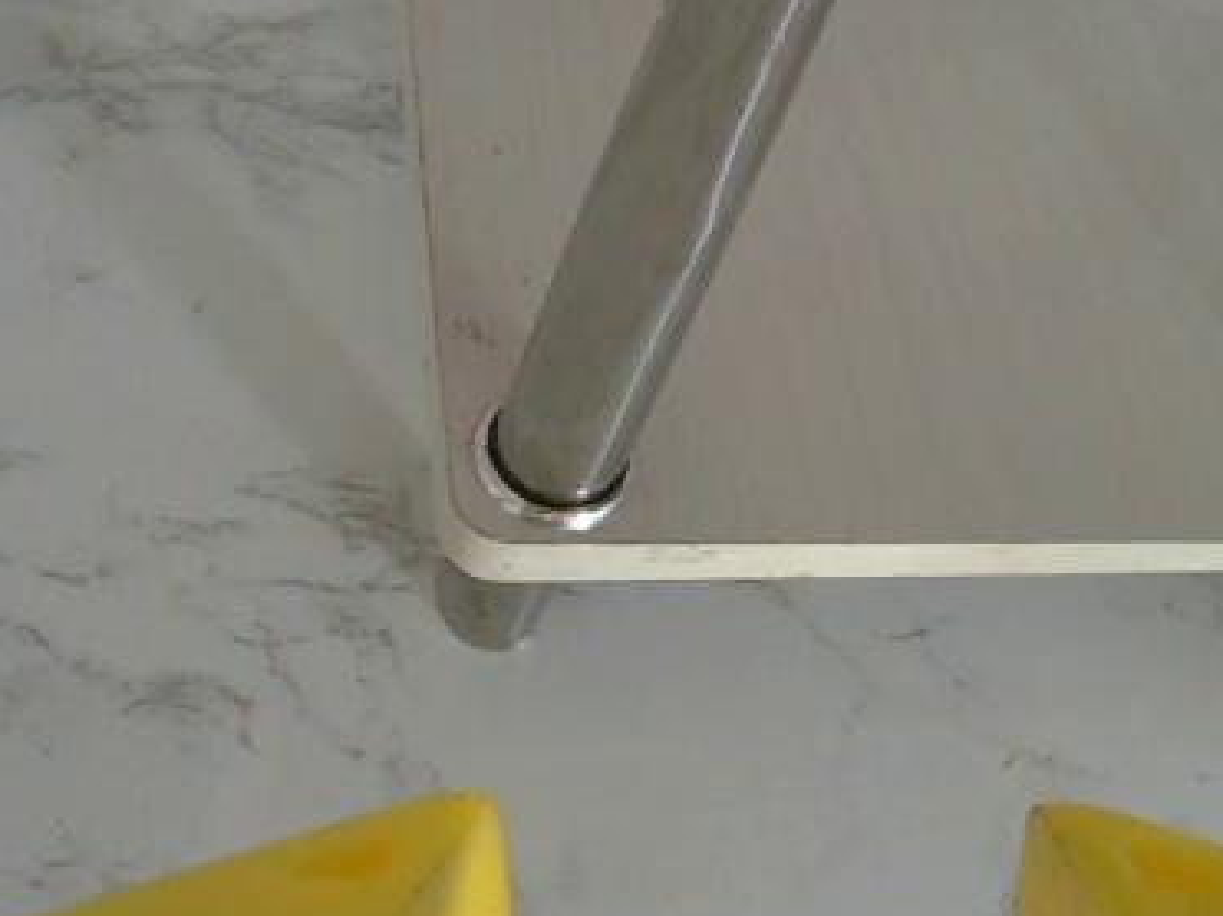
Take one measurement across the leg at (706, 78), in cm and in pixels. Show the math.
Physical span ~ 1.8 cm
Edge pixels: (648, 53), (781, 111)
Span in the image = sqrt((781 - 648)**2 + (111 - 53)**2) = 145 px
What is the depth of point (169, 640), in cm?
26.6
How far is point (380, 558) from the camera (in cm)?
29.3
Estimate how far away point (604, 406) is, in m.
0.216
